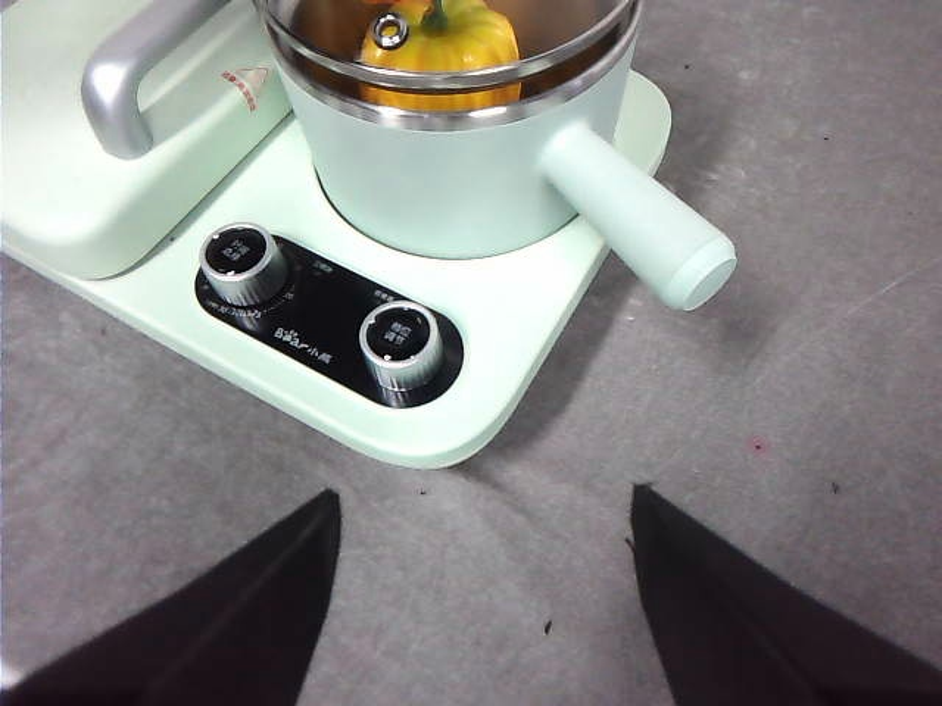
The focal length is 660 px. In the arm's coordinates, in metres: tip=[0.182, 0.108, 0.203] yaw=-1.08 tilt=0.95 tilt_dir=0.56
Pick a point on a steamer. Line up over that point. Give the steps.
Steamer: at (443, 177)
Where the gripper would land: (519, 662)
Error right in the picture ~ -0.023 m
Error up in the picture ~ 0.159 m
Picture right, in the arm's axes = (cos(yaw), sin(yaw)) = (cos(-1.08), sin(-1.08)) = (0.471, -0.882)
Picture up, in the arm's axes = (-sin(yaw), cos(yaw)) = (0.882, 0.471)
Move = error right * picture right + error up * picture up = -0.023 * (0.471, -0.882) + 0.159 * (0.882, 0.471) = (0.129, 0.095) m
Goal = tip + move = (0.182, 0.108) + (0.129, 0.095) = (0.311, 0.203) m
Distance to move = sqrt(0.129**2 + 0.095**2) = 0.160 m
Lined up before the move (within 0.02 m)? 0.160 >= 0.02, so no
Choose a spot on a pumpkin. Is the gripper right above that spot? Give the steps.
Pumpkin: at (443, 41)
Where the gripper would land: (519, 662)
Error right in the picture ~ -0.025 m
Error up in the picture ~ 0.247 m
Picture right, in the arm's axes = (cos(yaw), sin(yaw)) = (cos(-1.08), sin(-1.08)) = (0.471, -0.882)
Picture up, in the arm's axes = (-sin(yaw), cos(yaw)) = (0.882, 0.471)
Move = error right * picture right + error up * picture up = -0.025 * (0.471, -0.882) + 0.247 * (0.882, 0.471) = (0.206, 0.138) m
Goal = tip + move = (0.182, 0.108) + (0.206, 0.138) = (0.388, 0.246) m
Distance to move = sqrt(0.206**2 + 0.138**2) = 0.248 m
Lined up (within 0.02 m)? 0.248 >= 0.02, so no
